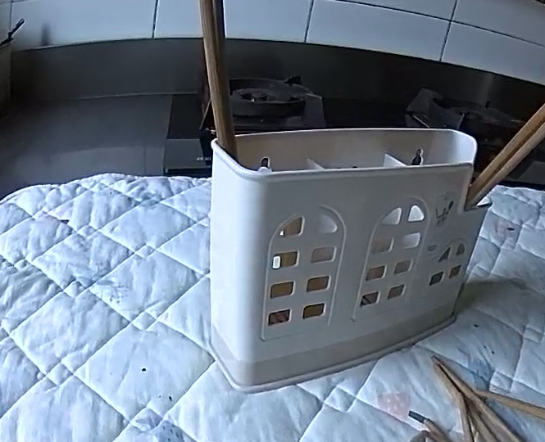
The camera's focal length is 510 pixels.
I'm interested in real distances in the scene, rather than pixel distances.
How far are pixel (351, 350) and pixel (377, 182) from each other? Tell me briefly.
Answer:
0.124 metres
how far is it pixel (449, 106) to pixel (47, 172)
Tell me briefly.
Answer:
I get 0.776 metres.
Compared with pixel (491, 272), is pixel (37, 322) farther from the camera?
Answer:
no
More than 0.3 metres between the camera and pixel (47, 172)?
Answer:
yes
What's the distance from my viewpoint to pixel (449, 106)? Tell me briefly.
Answer:
Maybe 1.008 metres.
Work out which of pixel (351, 350) and pixel (230, 164) is closer to the camera. Tell me briefly.
Answer:
I'd say pixel (230, 164).
